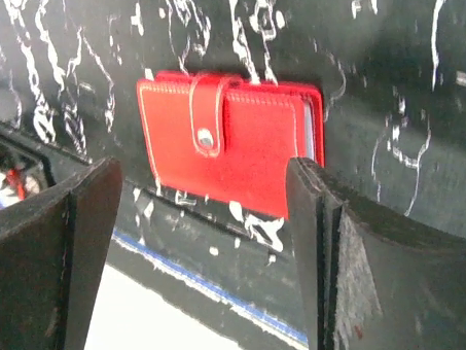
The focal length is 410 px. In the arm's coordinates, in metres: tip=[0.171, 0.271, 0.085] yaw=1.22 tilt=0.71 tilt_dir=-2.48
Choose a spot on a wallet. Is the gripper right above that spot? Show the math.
Wallet: at (222, 135)
Spot straight below the gripper: (271, 109)
Gap right in the image ≈ -0.023 m
Gap up in the image ≈ -0.021 m
Image right, in the arm's axes = (cos(yaw), sin(yaw)) = (cos(1.22), sin(1.22)) = (0.344, 0.939)
Image up, in the arm's axes = (-sin(yaw), cos(yaw)) = (-0.939, 0.344)
Move = gap right × image right + gap up × image up = -0.023 × (0.344, 0.939) + (-0.021) × (-0.939, 0.344) = (0.012, -0.029) m
Goal = tip + move = (0.171, 0.271) + (0.012, -0.029) = (0.183, 0.242) m
Length of the move = √(0.012² + (-0.029)²) = 0.031 m
Lined up (within 0.02 m)? 0.031 ≥ 0.02, so no
